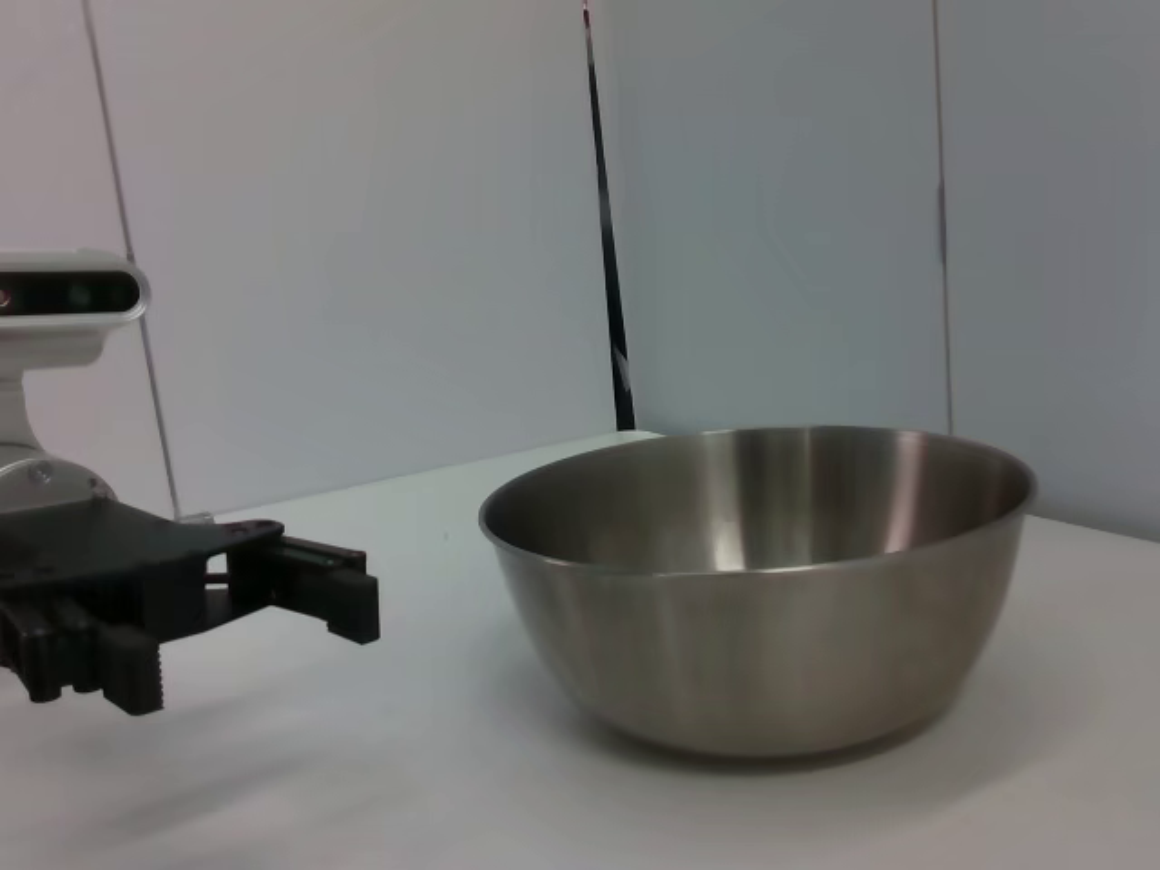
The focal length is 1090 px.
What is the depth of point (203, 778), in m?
0.443
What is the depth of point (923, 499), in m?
0.492
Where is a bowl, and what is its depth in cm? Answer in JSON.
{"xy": [762, 580], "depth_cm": 34.9}
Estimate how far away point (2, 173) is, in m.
0.789
